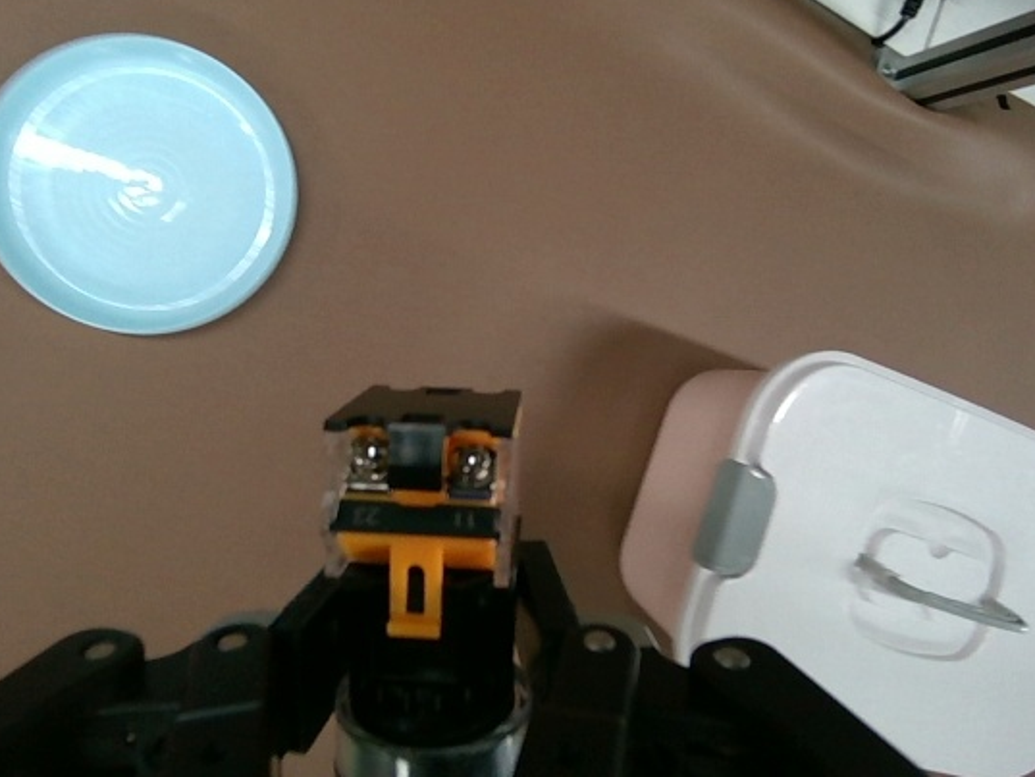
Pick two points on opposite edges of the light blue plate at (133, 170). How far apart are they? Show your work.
True size ≈ 18.5 cm
Edges: (133, 35), (133, 332)
Size in the image = 332 - 35 = 297 px
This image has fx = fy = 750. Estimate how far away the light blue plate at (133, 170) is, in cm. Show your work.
Distance from the camera = focal length × true size / size in the image = 750 × 18.5 / 297 = 46.7 cm
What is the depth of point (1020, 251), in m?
0.69
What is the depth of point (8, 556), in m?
0.46
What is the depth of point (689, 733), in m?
0.10
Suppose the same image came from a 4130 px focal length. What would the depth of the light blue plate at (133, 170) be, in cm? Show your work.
Distance from the camera = focal length × true size / size in the image = 4130 × 18.5 / 297 = 257.3 cm
